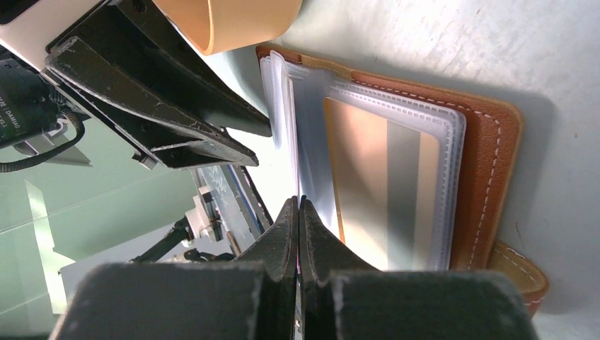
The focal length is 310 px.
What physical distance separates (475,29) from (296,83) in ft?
0.301

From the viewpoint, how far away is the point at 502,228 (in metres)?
0.085

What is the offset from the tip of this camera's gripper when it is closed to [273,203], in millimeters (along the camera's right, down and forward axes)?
(-27, 16, 153)

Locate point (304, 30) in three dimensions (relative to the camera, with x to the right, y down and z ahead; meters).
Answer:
(0.001, -0.064, 0.138)

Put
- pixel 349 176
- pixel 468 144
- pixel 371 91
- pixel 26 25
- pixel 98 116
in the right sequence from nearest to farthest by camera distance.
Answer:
pixel 468 144
pixel 371 91
pixel 349 176
pixel 26 25
pixel 98 116

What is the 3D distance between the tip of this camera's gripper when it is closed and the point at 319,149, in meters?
0.030

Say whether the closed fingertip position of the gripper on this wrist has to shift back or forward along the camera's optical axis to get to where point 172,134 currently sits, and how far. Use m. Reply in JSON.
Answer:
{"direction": "forward", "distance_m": 0.058}

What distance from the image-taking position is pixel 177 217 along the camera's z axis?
2089 mm

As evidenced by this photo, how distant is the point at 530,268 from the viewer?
81mm

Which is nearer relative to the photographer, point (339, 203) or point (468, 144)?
point (468, 144)

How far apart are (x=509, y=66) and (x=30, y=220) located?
2.148m

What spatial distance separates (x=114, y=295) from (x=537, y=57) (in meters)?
0.084

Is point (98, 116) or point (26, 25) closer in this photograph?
point (26, 25)

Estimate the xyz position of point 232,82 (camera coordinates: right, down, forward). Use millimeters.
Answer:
(-63, -79, 275)

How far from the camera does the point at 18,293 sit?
1.891 m

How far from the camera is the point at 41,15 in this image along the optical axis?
0.166 metres

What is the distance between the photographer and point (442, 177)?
0.089 m

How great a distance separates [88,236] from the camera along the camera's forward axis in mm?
1859

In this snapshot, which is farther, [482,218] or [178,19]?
[178,19]

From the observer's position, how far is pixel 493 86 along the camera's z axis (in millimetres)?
73

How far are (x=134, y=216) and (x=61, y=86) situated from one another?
6.447 feet

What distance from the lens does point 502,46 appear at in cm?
6.8

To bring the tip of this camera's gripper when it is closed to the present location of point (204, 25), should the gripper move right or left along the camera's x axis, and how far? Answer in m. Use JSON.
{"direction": "left", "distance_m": 0.048}

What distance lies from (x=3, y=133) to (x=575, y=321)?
1.035 ft

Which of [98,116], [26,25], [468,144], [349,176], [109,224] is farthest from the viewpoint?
[109,224]

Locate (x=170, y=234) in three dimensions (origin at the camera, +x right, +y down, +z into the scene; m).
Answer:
(-0.482, 0.235, 1.105)

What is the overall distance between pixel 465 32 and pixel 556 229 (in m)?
0.052
